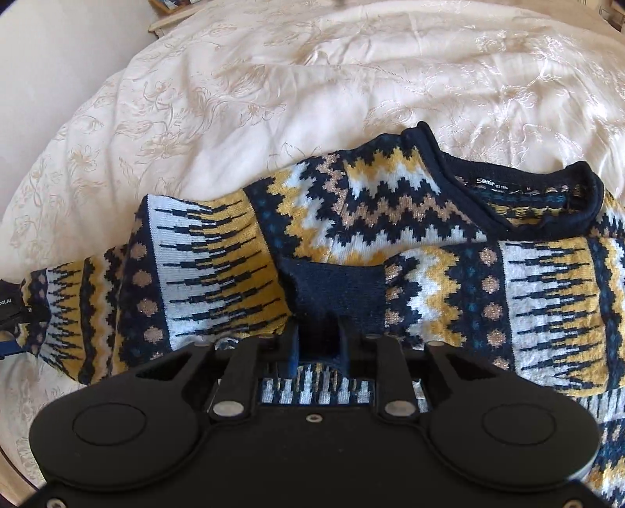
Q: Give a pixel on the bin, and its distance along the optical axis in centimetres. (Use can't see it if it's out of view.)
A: can't see it
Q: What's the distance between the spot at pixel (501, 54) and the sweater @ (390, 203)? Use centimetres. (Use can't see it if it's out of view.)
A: 31.4 centimeters
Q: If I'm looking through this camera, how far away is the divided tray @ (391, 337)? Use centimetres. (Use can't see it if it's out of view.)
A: can't see it
